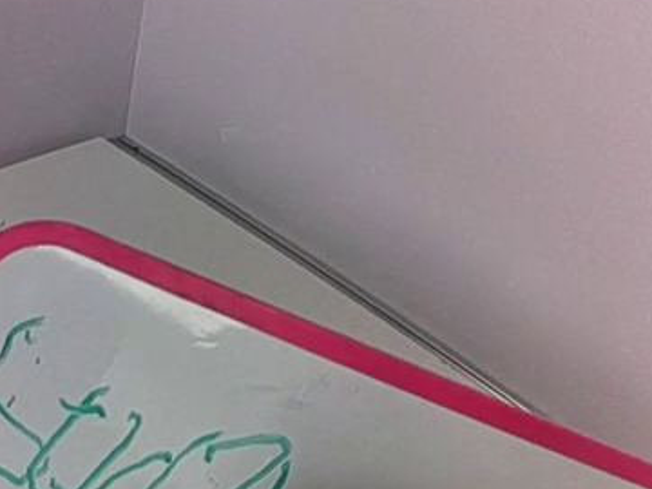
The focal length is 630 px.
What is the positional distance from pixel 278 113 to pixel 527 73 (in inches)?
10.50

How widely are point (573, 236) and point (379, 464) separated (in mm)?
417

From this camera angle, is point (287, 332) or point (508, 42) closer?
point (287, 332)

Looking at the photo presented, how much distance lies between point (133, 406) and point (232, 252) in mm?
464

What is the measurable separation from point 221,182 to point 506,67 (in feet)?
1.187

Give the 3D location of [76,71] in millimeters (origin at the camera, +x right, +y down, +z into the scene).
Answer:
(-283, -205, 666)

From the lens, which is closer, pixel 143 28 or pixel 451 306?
pixel 451 306

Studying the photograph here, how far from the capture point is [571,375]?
54.0 centimetres

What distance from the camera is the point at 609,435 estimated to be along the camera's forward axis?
53.1 cm

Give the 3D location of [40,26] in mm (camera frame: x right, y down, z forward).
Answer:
(-297, -240, 593)

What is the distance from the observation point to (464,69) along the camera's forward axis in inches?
20.28

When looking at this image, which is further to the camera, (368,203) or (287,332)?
(368,203)

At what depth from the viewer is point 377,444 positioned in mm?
143

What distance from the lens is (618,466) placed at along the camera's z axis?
14.3 centimetres

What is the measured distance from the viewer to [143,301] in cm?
14.2

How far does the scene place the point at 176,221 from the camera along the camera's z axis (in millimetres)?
614

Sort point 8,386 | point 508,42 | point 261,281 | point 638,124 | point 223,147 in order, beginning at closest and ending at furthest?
point 8,386
point 638,124
point 508,42
point 261,281
point 223,147

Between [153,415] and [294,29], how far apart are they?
52.2cm

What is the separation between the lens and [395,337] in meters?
0.569

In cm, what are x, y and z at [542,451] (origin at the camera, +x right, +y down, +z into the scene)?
(5.5, 5.0, 14.3)

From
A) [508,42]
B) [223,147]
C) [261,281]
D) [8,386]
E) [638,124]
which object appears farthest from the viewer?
[223,147]

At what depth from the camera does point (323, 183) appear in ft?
2.097

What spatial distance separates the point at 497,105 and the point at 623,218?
140 millimetres
